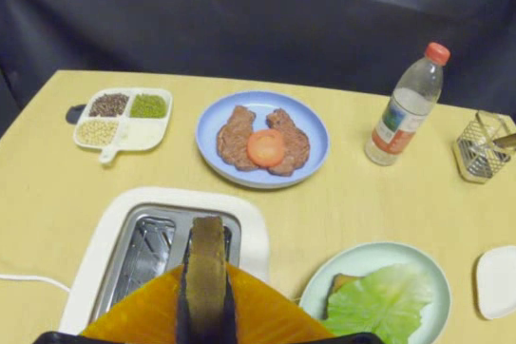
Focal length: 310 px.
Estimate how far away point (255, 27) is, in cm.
63.5
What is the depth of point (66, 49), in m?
0.679
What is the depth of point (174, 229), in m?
0.201
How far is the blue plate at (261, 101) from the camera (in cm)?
49.6
